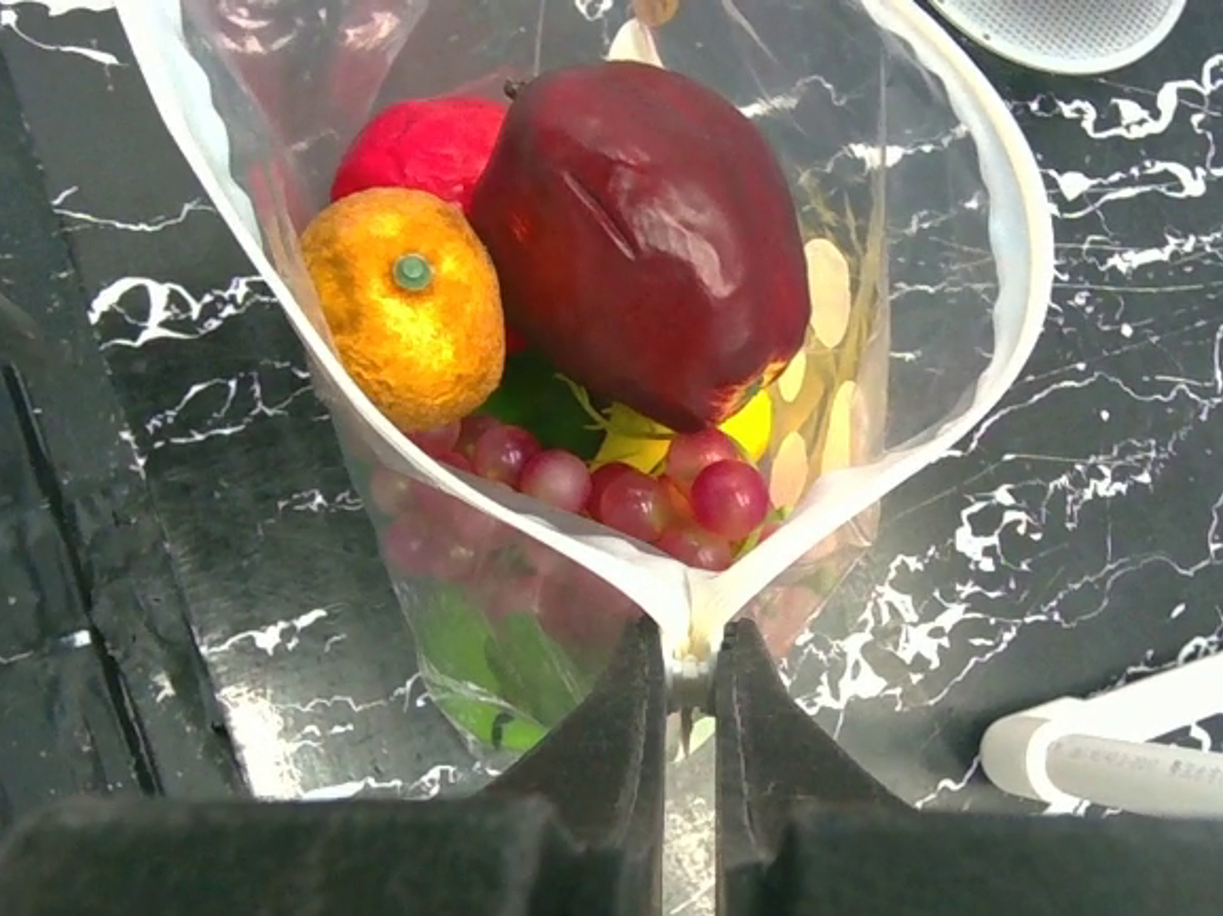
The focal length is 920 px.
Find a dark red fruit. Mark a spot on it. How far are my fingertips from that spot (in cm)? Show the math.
Where the fingertips would meet: at (694, 635), depth ≈ 14.9 cm
Dark red fruit: at (633, 216), depth ≈ 19.0 cm
Forward = object depth − fingertip depth = 19.0 − 14.9 = 4.1 cm
Right of the fingertips ≈ -1.3 cm
Down from the fingertips ≈ -8.1 cm
Total distance = √(forward² + right² + down²) = √(4.1² + (-1.3)² + (-8.1)²) = 9.2 cm
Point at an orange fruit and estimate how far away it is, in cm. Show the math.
Pixel: (403, 273)
Edges: (373, 189), (452, 420)
Size in the image = √((452 − 373)² + (420 − 189)²) = 244 px
True size ≈ 5.0 cm
Distance from the camera = focal length × true size / size in the image = 920 × 5.0 / 244 = 18.9 cm
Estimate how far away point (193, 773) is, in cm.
33.0
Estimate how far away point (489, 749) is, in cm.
33.9
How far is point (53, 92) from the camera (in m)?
0.348
